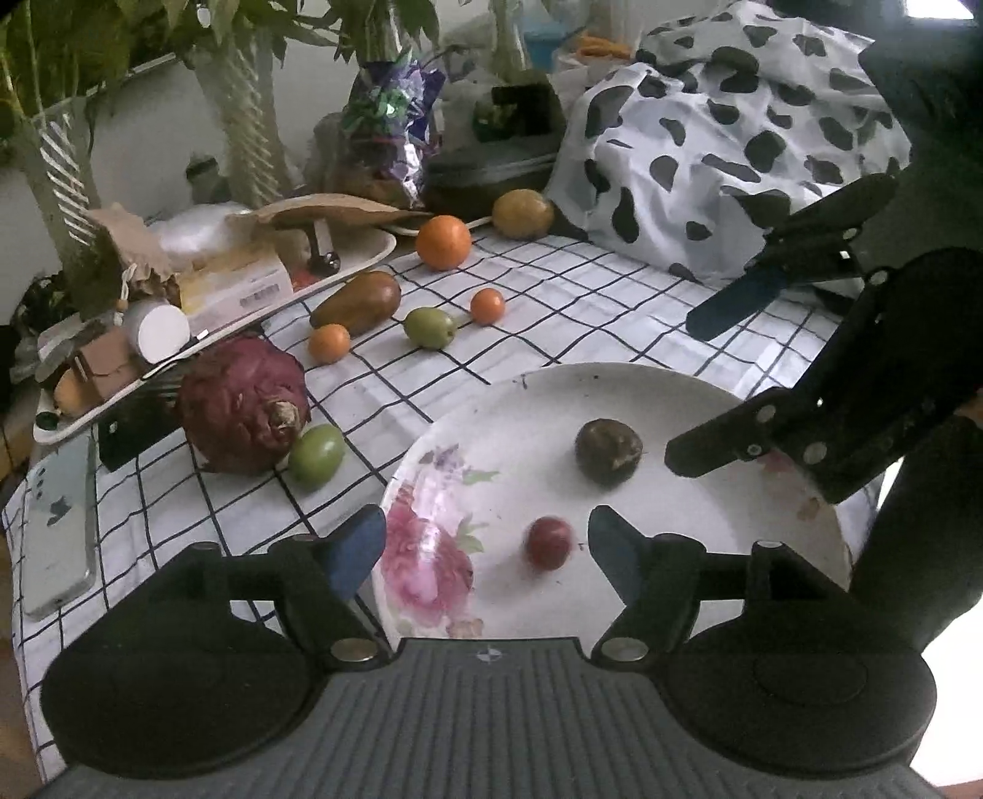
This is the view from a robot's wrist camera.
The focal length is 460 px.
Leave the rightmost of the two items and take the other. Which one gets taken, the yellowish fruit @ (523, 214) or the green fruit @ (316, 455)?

The green fruit.

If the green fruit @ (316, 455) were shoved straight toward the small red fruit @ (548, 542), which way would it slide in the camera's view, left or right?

Right.

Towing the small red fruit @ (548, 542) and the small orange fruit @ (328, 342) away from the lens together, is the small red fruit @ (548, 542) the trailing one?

Yes.

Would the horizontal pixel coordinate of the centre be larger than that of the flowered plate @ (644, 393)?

No.

